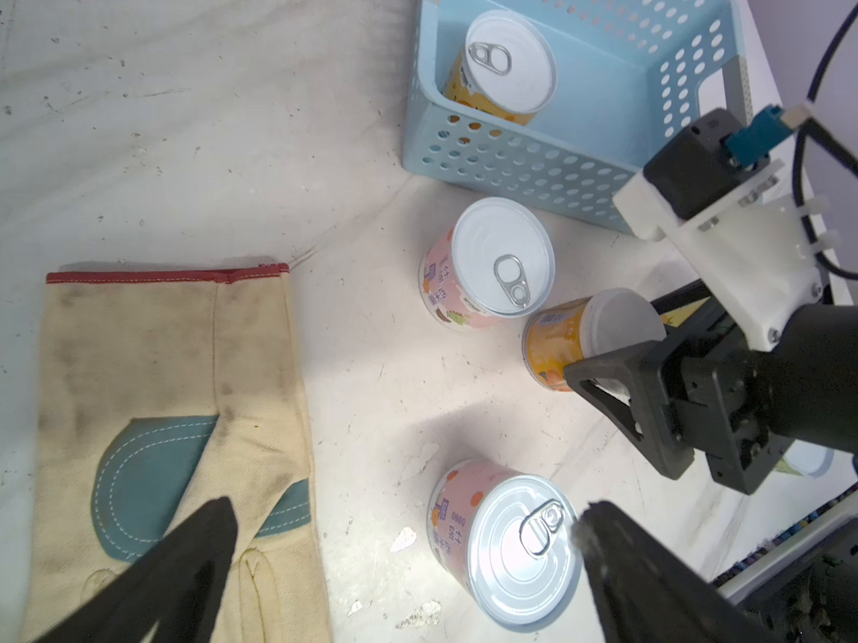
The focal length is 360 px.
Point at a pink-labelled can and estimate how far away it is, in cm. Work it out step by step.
Location: (487, 266)
Edge pixels: (448, 231), (532, 311)
Apparent size = sqrt((532 - 448)**2 + (311 - 231)**2) = 116 px
Actual size ~ 7.2 cm
Distance = focal length * actual size / apparent size = 360 * 7.2 / 116 = 22.3 cm
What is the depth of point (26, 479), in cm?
19.0
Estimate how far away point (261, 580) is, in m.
0.201
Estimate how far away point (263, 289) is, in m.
0.222
